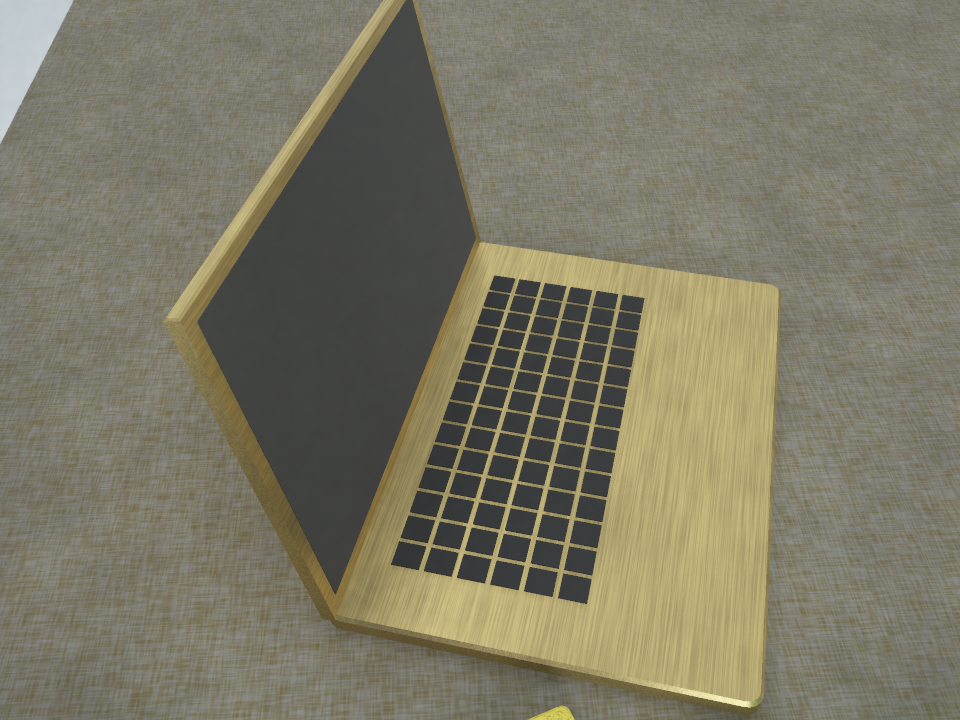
Q: I want to know how far the laptop at (488, 408) is from the camera. Answer in mm. Digits only.
A: 674
Q: What is the depth value of pixel (320, 459)? Answer in mm. Digits only.
A: 547
Q: State how much farther from the camera pixel (543, 331) is than pixel (300, 438). Answer in mm. Digits only.
A: 201
